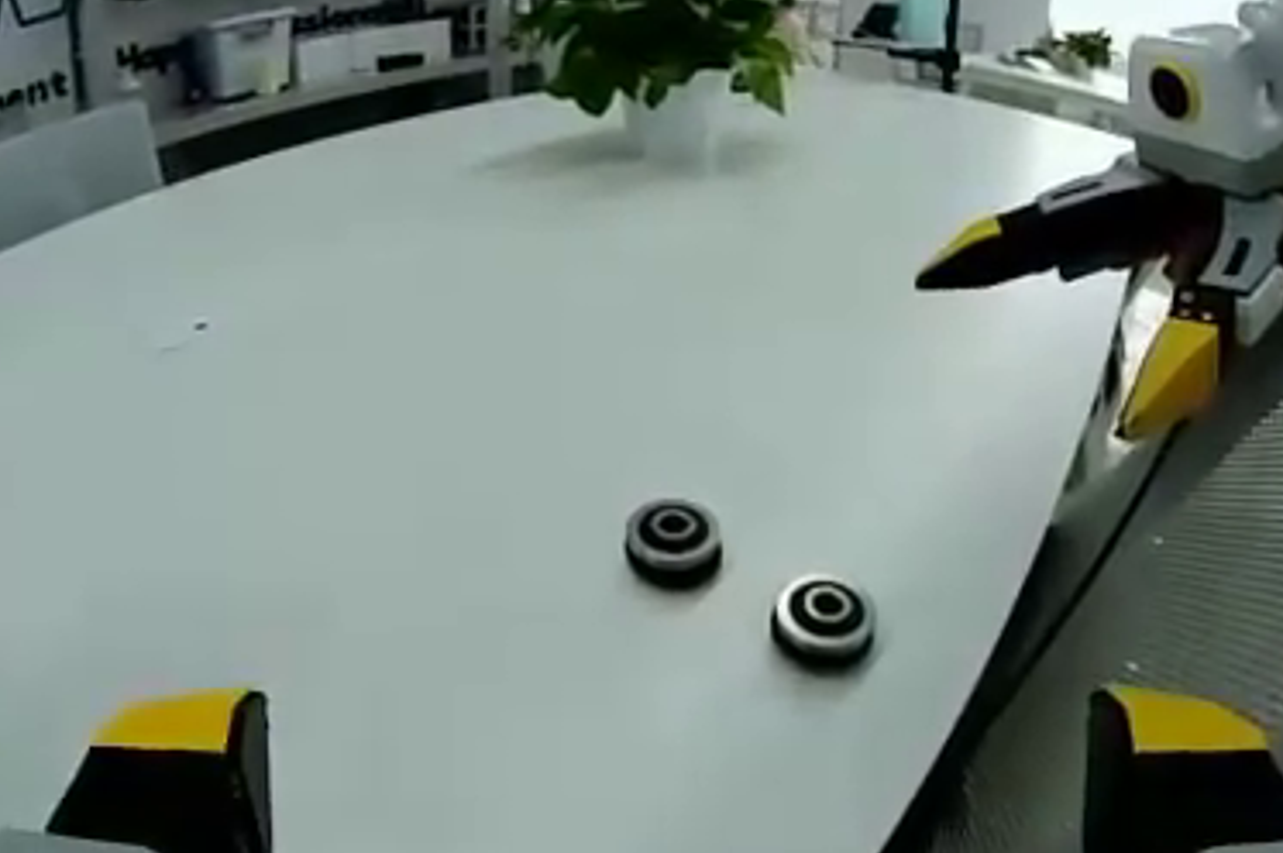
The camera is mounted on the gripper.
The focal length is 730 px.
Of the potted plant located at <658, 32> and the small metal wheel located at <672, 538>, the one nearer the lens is the small metal wheel.
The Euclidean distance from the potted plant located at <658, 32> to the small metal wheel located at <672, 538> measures 28.7 inches.
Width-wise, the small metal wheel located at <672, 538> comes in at 1.6 inches.
